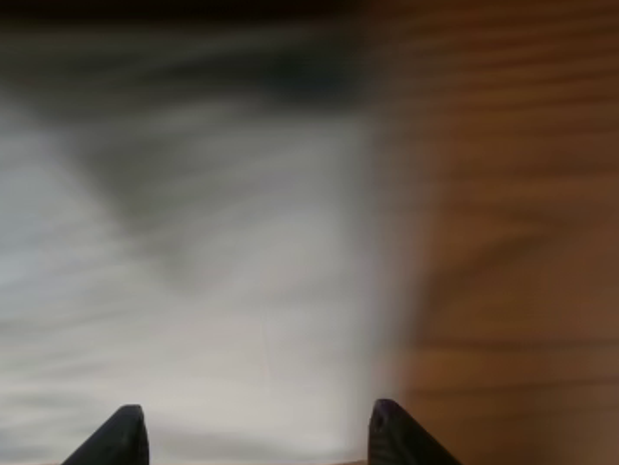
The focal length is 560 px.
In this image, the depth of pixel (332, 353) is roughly 18.6cm.
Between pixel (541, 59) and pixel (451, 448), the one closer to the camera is pixel (541, 59).
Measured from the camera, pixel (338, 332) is 18.0cm away.
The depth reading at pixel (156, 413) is 19.2cm.
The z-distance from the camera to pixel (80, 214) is 14.2cm.
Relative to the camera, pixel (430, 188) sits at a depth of 15.4cm.
